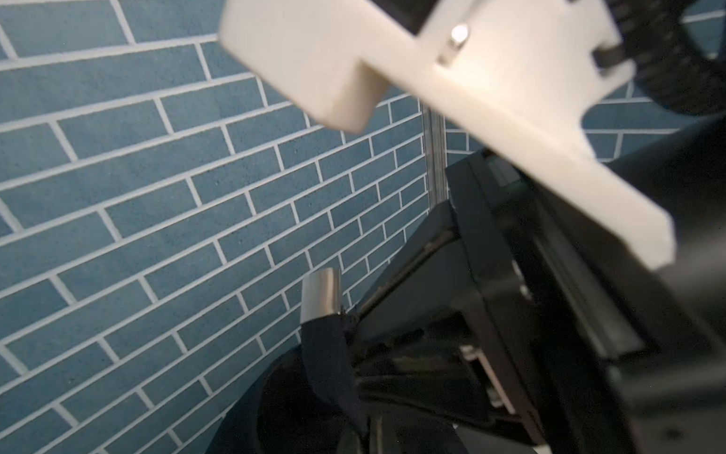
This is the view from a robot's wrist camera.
ok so the spot at 84,154 and the spot at 148,253, which one is further away from the camera in this shot The spot at 148,253
ok so the spot at 428,162 and the spot at 58,185, which one is further away from the camera in this shot The spot at 428,162
For this image, determine the depth of the spot at 202,141. 397 millimetres
What's the 3D distance the spot at 202,141 to the spot at 428,162? 479 millimetres
Is it more than 900 millimetres from the camera to the spot at 218,257? True or false? False
